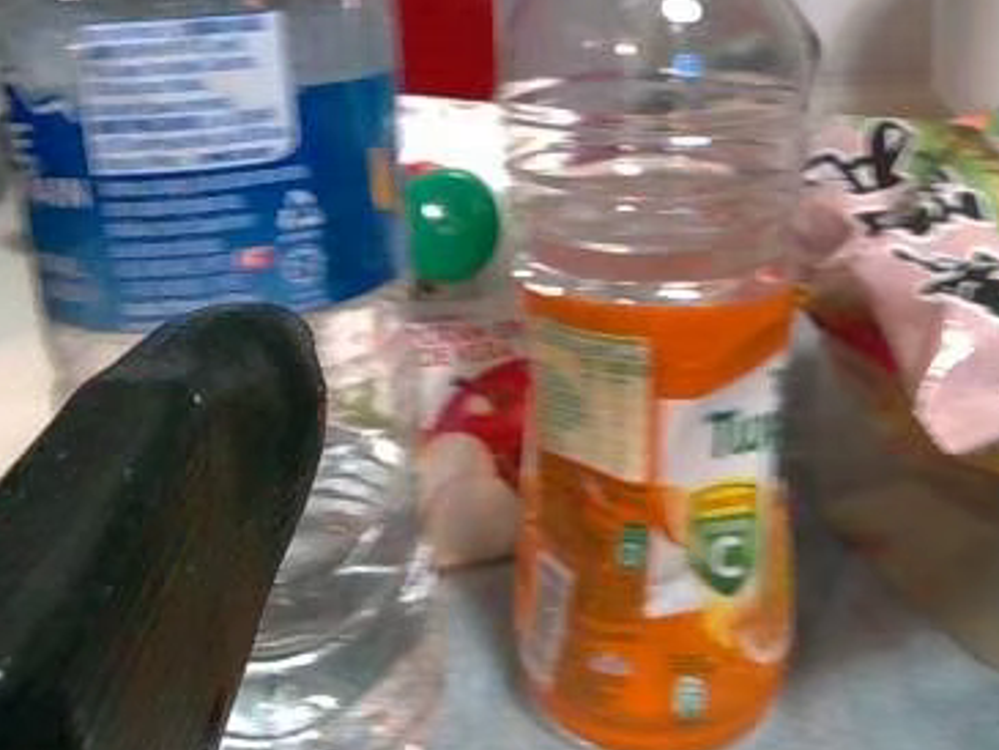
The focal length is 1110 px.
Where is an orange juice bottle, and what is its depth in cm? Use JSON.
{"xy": [655, 288], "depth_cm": 18.9}
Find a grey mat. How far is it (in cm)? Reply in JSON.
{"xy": [800, 743], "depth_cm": 22.3}
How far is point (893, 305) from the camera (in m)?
0.202
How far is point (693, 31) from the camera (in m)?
0.184
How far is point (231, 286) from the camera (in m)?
0.161
